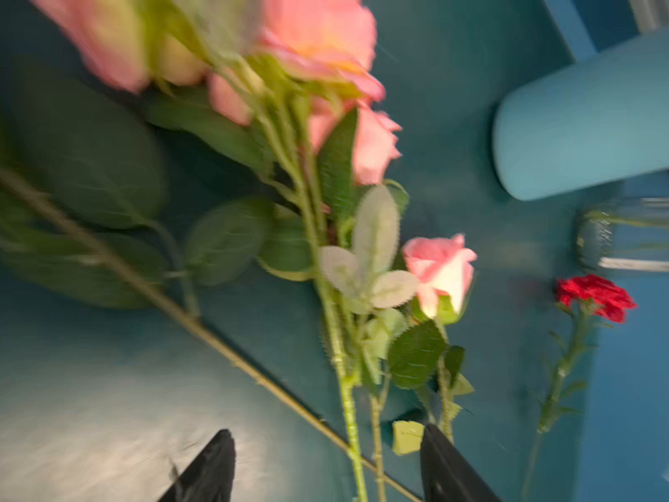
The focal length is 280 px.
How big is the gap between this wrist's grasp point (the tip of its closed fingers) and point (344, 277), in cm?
6.2

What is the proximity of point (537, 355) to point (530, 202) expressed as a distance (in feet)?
0.55

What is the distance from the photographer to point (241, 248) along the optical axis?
0.13 meters

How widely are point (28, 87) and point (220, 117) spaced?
0.07 meters

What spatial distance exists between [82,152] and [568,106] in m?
0.30

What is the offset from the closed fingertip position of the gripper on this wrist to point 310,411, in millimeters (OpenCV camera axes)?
(-13, 39, 81)

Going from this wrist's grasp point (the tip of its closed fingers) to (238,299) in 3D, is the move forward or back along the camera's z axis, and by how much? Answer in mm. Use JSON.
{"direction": "forward", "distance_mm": 58}

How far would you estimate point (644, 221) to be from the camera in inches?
13.05

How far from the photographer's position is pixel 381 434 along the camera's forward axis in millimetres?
204

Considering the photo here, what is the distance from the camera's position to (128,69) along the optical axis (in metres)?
0.11

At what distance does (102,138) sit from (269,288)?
9.6 centimetres

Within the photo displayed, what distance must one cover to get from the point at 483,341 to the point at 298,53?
0.907ft

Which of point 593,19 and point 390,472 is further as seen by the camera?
point 593,19

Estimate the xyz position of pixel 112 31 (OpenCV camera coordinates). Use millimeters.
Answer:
(-74, -68, 96)

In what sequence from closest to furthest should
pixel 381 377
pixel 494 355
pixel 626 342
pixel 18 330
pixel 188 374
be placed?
pixel 18 330 → pixel 188 374 → pixel 381 377 → pixel 494 355 → pixel 626 342

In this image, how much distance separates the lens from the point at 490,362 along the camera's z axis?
28.3 centimetres

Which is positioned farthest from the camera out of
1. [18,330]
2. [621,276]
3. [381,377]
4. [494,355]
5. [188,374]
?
[621,276]

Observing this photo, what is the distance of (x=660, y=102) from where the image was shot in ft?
0.61

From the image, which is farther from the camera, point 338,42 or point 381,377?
point 381,377

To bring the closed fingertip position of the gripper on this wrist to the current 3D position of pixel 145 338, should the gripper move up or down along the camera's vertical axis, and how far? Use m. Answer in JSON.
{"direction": "up", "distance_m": 0.018}

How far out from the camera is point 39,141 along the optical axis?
0.10 metres

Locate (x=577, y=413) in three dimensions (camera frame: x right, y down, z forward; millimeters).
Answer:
(362, 227, 413)

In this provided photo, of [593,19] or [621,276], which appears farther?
[621,276]

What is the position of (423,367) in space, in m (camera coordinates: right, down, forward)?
(0.053, 0.066, 0.167)

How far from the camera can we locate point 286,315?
0.540ft

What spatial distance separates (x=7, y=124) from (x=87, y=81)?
0.105 ft

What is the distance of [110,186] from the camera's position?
0.378 feet
